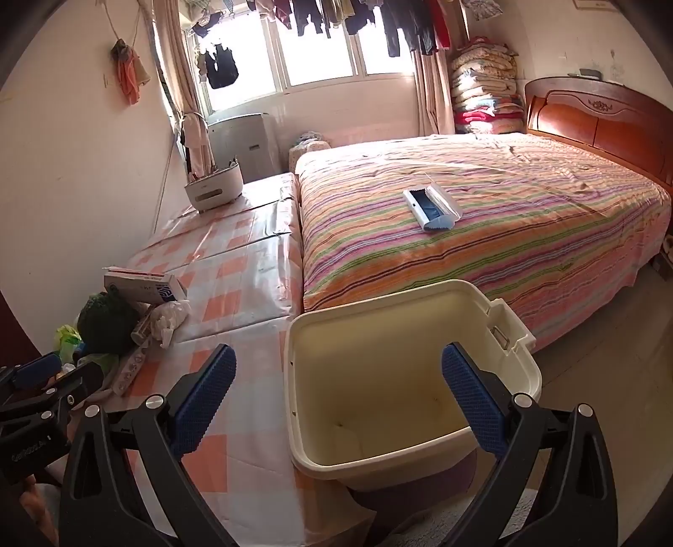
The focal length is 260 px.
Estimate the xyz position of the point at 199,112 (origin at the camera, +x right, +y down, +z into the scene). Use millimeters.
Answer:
(-961, -1136, 1343)

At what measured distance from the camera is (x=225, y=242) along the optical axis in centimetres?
53.2

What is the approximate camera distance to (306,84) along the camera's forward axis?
6.911 ft

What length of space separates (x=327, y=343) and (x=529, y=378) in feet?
0.706

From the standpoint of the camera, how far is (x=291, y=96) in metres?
2.154

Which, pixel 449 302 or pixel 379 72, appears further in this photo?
pixel 379 72

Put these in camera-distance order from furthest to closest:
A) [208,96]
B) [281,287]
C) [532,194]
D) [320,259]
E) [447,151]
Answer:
[208,96], [447,151], [532,194], [320,259], [281,287]

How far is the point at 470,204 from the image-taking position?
1.439 feet

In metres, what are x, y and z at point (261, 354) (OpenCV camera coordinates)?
(-0.079, 0.080, 0.253)

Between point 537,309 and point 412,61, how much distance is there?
9.245 ft

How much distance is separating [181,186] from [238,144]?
74.1 cm

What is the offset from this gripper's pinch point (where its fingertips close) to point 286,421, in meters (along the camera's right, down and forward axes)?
(-0.043, 0.082, 0.056)

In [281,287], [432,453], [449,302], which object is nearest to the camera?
[432,453]

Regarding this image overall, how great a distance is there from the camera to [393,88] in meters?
2.201

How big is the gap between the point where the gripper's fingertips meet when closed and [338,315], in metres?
0.147

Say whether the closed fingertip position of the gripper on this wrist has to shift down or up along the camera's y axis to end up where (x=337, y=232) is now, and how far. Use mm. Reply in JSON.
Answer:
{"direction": "up", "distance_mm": 112}

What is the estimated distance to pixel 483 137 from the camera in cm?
127.7

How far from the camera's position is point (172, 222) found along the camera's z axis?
836mm

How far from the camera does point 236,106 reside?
6.940 ft

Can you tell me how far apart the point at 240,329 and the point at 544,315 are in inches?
23.52

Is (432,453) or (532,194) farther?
(532,194)

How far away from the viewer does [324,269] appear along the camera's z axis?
38.5 centimetres

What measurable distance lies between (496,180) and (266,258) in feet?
1.928

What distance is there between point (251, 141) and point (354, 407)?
2140 millimetres

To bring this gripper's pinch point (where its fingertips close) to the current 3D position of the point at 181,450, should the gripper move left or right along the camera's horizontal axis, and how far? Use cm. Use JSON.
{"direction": "left", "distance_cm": 4.9}

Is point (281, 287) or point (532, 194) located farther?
point (532, 194)

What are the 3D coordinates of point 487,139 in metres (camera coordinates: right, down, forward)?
(0.907, -0.829, 1.213)
